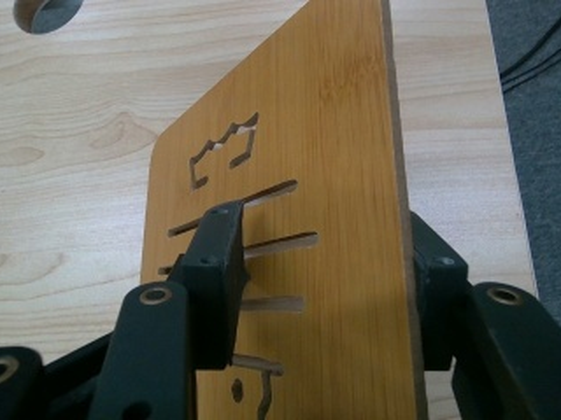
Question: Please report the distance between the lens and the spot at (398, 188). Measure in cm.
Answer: I'd say 7.2 cm.

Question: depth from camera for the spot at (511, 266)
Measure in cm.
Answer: Around 15.6 cm.

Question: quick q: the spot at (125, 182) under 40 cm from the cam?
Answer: Yes.

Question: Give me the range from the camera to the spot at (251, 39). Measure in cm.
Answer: The spot at (251, 39) sits about 20.4 cm away.

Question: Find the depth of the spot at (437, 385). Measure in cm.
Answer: Depth: 14.9 cm.

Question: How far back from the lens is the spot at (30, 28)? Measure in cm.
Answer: It's about 23.8 cm away.

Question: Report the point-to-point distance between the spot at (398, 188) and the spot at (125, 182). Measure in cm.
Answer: About 15.9 cm apart.

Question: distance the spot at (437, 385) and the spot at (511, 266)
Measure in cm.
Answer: It's about 5.7 cm.

